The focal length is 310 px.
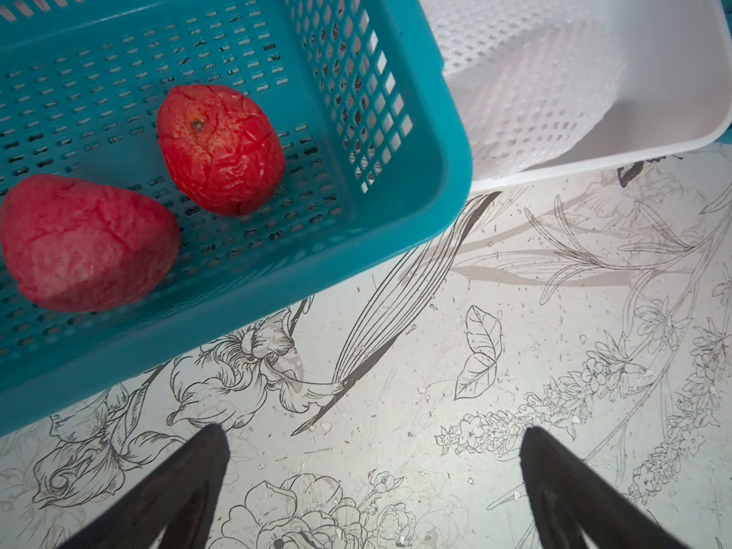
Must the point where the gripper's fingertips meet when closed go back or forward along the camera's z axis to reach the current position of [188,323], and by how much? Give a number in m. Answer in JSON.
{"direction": "forward", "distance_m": 0.019}

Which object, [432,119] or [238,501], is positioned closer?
[432,119]

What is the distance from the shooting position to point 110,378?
11.3 cm

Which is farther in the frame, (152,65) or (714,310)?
(714,310)

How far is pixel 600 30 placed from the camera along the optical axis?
0.637 ft

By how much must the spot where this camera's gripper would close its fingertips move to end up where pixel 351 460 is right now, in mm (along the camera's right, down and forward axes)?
(-13, 72, 120)

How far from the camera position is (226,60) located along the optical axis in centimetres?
22.9

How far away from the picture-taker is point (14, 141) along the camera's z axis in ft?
0.695

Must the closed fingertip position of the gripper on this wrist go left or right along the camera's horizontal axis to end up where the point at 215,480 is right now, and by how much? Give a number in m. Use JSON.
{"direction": "left", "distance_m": 0.047}

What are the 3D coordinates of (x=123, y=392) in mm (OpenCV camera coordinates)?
(-158, 72, 208)

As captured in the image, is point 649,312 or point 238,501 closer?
point 238,501

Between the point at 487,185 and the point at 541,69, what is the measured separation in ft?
0.255

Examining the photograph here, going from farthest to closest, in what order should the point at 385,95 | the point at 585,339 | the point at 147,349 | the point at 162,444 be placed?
the point at 585,339, the point at 162,444, the point at 385,95, the point at 147,349

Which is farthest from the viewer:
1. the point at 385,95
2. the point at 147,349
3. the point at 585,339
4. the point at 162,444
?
the point at 585,339

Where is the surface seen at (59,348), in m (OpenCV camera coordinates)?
(-0.194, 0.044, 0.202)

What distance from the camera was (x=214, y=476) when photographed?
0.091 m

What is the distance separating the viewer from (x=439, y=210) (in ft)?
0.411

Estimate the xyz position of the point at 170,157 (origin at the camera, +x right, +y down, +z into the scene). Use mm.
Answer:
(-101, -57, 162)

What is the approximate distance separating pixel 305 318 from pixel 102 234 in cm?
11.9

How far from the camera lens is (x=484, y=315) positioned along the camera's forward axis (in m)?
0.232

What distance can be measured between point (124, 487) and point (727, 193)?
0.514 meters

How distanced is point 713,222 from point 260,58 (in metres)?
0.396

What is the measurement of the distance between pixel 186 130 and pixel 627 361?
1.107 ft

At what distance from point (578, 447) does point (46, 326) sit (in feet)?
1.240

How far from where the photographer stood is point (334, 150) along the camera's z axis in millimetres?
226

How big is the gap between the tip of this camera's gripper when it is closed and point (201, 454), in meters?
0.049

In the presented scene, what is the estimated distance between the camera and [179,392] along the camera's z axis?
8.29 inches
